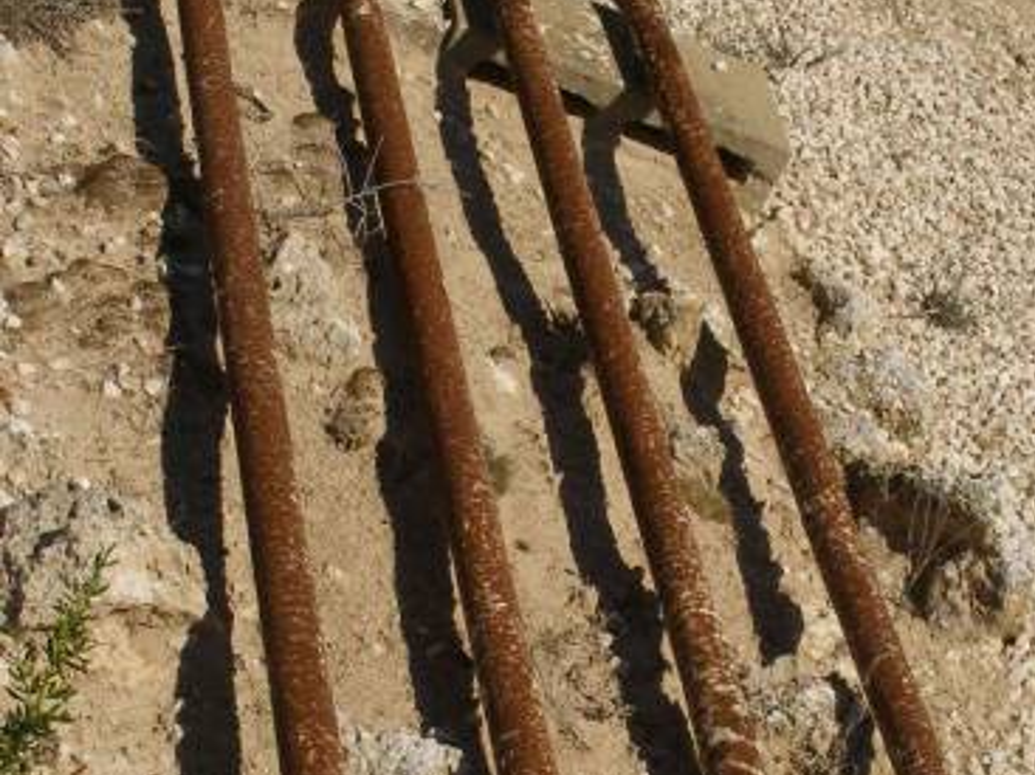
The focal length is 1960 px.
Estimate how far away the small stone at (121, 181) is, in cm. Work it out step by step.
Endpoints: (76, 184), (166, 184)
True size ~ 32.6 cm
Size in pixels = 166 - 76 = 90 px
Depth = focal length * true size / size in pixels = 1960 * 32.6 / 90 = 710.0 cm
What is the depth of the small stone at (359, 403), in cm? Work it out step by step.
Endpoints: (358, 367), (358, 451)
True size ~ 29.1 cm
Size in pixels = 451 - 367 = 84 px
Depth = focal length * true size / size in pixels = 1960 * 29.1 / 84 = 679.0 cm
